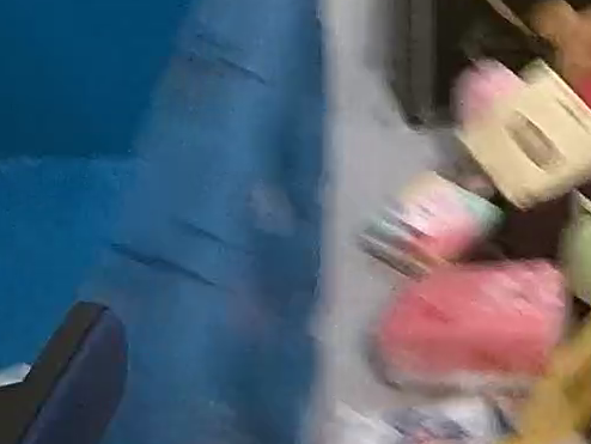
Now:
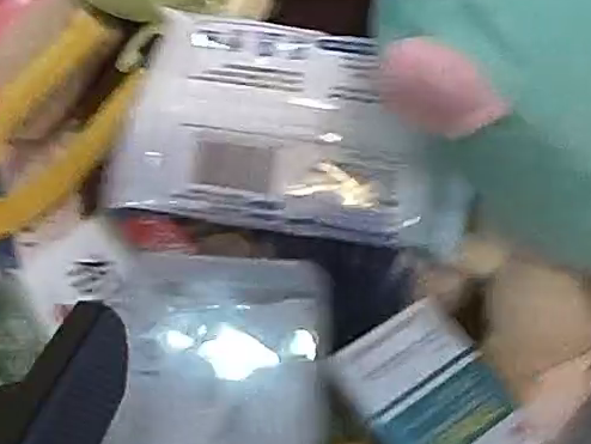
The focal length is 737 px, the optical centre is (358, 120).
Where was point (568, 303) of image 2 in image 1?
out of view
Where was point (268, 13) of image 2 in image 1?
out of view
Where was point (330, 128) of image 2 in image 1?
out of view
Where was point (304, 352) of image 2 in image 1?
out of view
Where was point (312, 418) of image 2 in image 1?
out of view
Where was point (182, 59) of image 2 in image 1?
out of view
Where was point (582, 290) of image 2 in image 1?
out of view
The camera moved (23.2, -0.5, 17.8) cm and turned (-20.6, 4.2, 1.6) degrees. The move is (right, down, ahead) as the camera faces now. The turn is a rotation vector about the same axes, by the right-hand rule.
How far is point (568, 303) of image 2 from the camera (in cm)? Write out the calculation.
Same point in image 1: out of view, so can't triangulate
Estimated depth ≈ 21.1 cm
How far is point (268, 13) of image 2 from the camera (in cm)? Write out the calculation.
Same point in image 1: out of view, so can't triangulate
Estimated depth ≈ 26.2 cm
